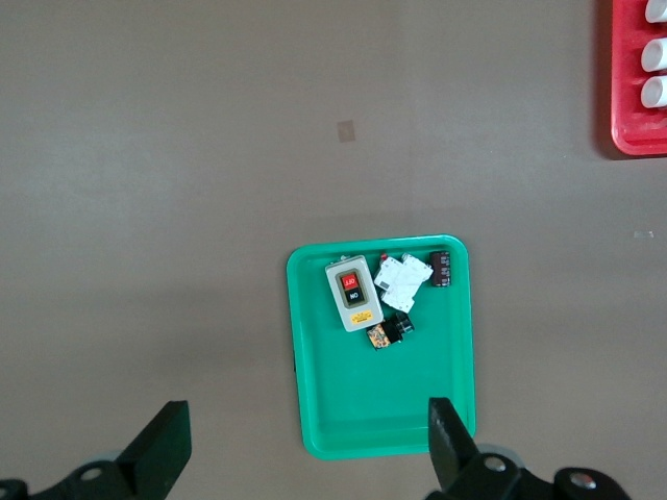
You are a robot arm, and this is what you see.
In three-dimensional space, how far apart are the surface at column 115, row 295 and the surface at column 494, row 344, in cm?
About 59.2 cm, straight-line.

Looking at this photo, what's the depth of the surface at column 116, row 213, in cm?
Approximately 60.3 cm.

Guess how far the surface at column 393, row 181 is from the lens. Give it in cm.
I'd estimate 59.8 cm.

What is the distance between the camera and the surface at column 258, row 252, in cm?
Maybe 61.0 cm.

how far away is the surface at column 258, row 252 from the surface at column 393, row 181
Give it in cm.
Estimated: 22.7 cm.

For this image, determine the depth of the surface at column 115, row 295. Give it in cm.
Depth: 61.8 cm.

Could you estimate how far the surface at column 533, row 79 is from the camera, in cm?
Maybe 58.1 cm.

